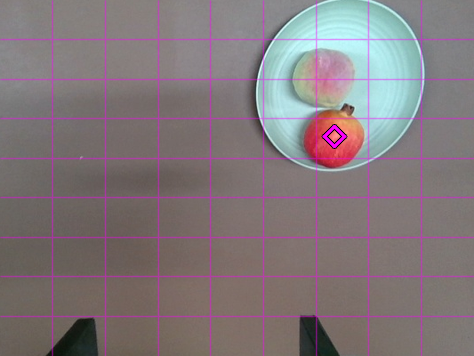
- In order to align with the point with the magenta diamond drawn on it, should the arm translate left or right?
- right
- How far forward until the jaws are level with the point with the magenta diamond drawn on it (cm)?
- 29.6 centimeters
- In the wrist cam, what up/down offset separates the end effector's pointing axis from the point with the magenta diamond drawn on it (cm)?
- up by 10.5 centimeters
